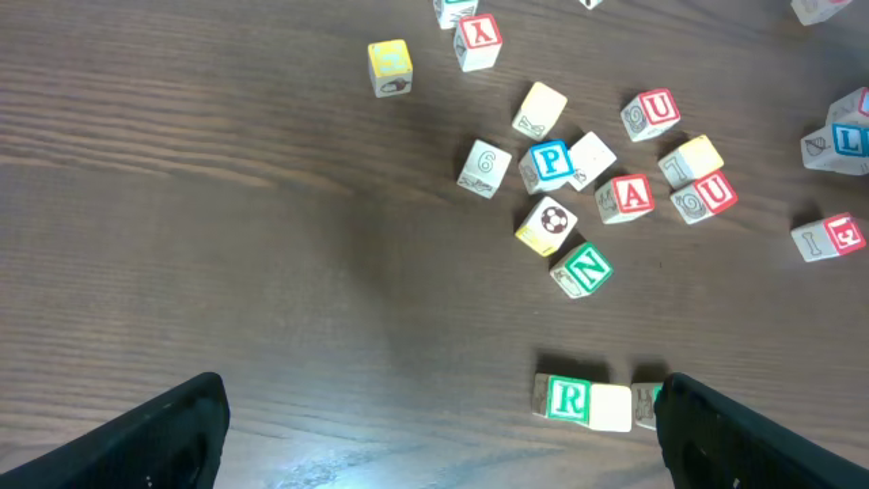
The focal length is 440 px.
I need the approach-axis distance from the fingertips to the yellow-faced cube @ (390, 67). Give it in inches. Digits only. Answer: 11.6
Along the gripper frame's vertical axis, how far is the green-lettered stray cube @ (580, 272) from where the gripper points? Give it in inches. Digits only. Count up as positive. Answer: -3.4
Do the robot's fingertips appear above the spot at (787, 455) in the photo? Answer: Yep.
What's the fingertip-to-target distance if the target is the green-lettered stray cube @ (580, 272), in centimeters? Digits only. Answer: 25.0
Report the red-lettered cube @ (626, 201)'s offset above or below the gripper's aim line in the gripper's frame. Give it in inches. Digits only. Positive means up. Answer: -1.8
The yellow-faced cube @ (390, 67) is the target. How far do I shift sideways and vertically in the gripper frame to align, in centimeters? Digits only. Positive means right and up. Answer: -3.7, 4.6
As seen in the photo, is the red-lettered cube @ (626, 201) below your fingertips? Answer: Nope.
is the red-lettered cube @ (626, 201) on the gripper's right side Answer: Yep.
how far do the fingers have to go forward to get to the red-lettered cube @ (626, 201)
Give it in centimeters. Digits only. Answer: 24.8
